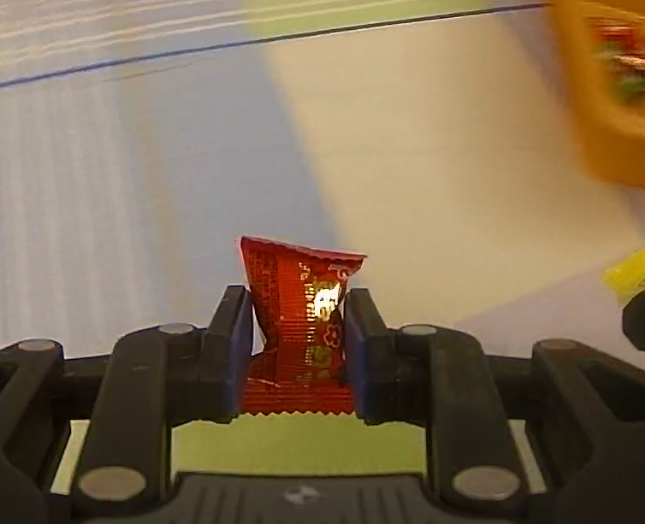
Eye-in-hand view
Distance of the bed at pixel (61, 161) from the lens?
Looks like 27.0cm.

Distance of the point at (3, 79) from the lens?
Looks like 28.8cm.

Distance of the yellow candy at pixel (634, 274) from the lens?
Looks like 18.9cm.

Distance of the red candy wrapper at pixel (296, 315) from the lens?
Looks like 15.6cm.

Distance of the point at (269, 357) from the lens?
Looks like 15.4cm.

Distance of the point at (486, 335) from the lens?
Looks like 25.8cm.

